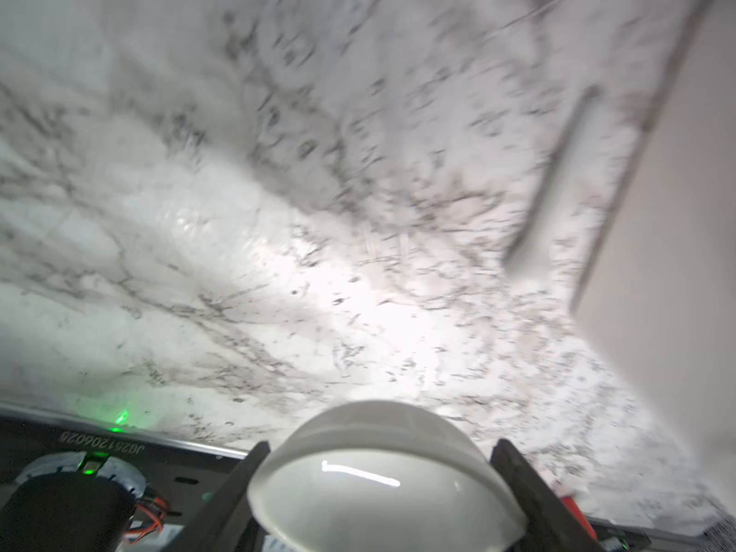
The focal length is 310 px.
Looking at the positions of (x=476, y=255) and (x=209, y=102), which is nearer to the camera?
(x=209, y=102)

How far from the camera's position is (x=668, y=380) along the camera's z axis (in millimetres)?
152

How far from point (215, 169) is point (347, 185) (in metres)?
0.061

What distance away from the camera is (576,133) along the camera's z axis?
0.528 ft

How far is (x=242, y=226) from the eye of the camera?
15.7cm

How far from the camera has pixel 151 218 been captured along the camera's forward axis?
0.149 m

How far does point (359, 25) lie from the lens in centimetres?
12.9

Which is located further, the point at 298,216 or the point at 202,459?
the point at 202,459

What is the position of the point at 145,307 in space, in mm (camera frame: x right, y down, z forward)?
(-118, 16, 168)

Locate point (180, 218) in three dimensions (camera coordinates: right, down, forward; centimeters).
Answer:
(-8.9, -2.6, 15.1)

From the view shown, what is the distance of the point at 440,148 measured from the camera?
0.154 m

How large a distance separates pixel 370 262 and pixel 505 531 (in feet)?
0.417

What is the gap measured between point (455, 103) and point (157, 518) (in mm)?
325

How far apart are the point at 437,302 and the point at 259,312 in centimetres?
10.9

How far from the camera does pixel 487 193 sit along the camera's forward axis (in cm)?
16.8

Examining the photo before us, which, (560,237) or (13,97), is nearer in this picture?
(13,97)

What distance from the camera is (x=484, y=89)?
0.146 metres

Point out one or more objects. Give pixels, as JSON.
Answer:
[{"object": "white dish", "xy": [377, 477]}]
